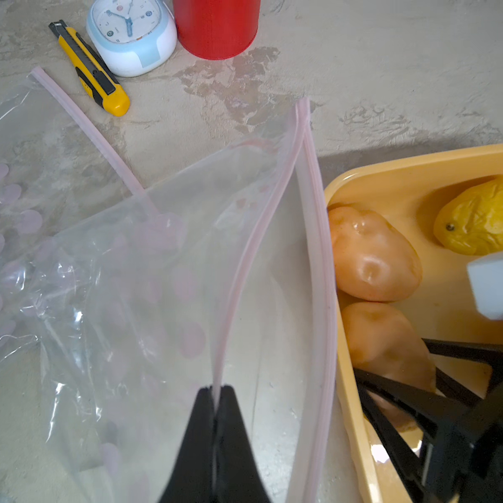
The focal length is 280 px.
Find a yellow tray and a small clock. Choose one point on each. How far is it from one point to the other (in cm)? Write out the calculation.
Yellow tray: at (406, 189), depth ≈ 27.3 cm
Small clock: at (129, 27), depth ≈ 33.0 cm
Gap across the image ≈ 34.4 cm
Depth gap = 33.0 - 27.3 = 5.7 cm
Total distance = sqrt(gap across the image^2 + depth gap^2) = sqrt(34.4^2 + 5.7^2) = 34.9 cm
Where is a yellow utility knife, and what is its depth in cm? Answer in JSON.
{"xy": [99, 81], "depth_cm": 33.0}
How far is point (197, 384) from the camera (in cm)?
26.0
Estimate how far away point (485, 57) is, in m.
0.344
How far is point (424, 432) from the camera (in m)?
0.155
